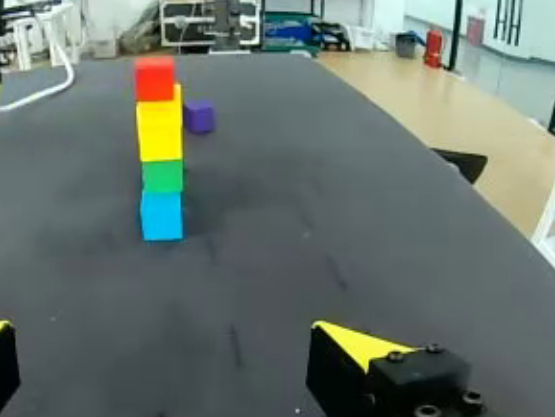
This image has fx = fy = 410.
What's farther from the viewpoint: the point at (273, 49) or the purple cube at pixel (198, 116)?
=> the point at (273, 49)
what is distance of the point at (509, 50) to the camera
Use centimetres.
=> 342.8 centimeters
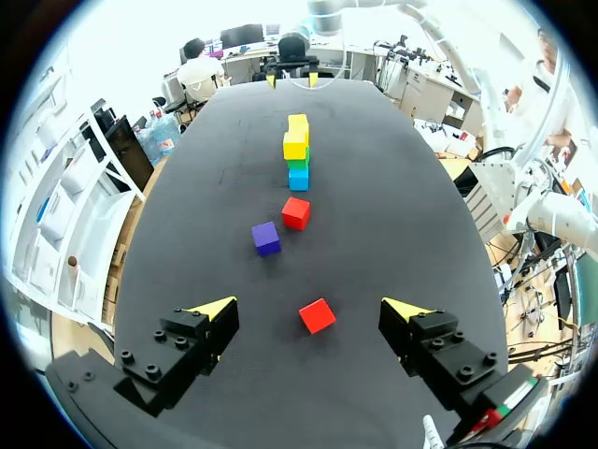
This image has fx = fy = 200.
What's farther from the viewpoint: the point at (409, 307) or the red cube at pixel (317, 315)?
=> the red cube at pixel (317, 315)
what is distance of the point at (303, 397) to the camera
Use centimetres.
=> 16.5 centimeters
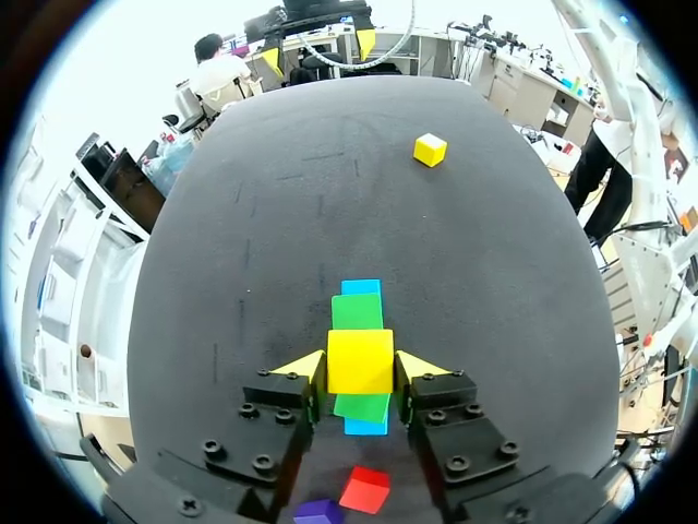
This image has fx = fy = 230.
What's farther from the viewpoint: the point at (470, 395) or the yellow cube at pixel (360, 354)?
=> the yellow cube at pixel (360, 354)
what is distance of the point at (228, 219) to the camera
Use centimetres.
=> 25.6 centimeters
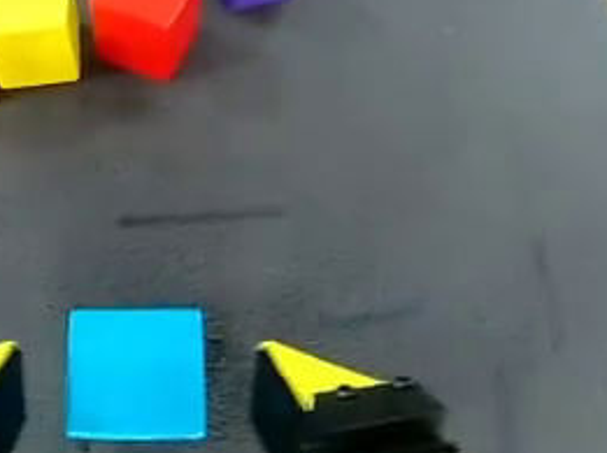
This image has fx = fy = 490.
What's farther from the viewpoint: the point at (24, 5) or the point at (117, 370)?
=> the point at (24, 5)
what is distance of the blue cube at pixel (138, 361) to the camera
Use centimetres.
=> 10.1 centimeters
